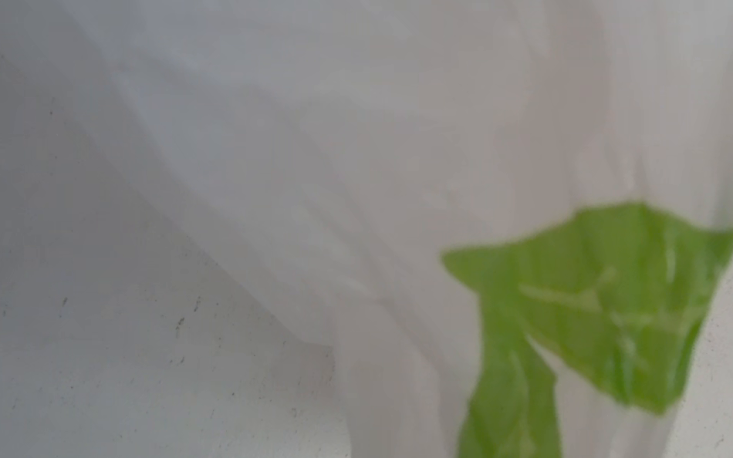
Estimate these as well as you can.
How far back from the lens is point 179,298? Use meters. Around 0.238 meters
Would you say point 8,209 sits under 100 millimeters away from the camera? No
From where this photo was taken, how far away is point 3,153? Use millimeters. Around 244 millimeters
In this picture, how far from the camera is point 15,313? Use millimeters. Around 235 millimeters
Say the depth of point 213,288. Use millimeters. Around 239 millimeters
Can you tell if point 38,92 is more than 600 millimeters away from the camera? No
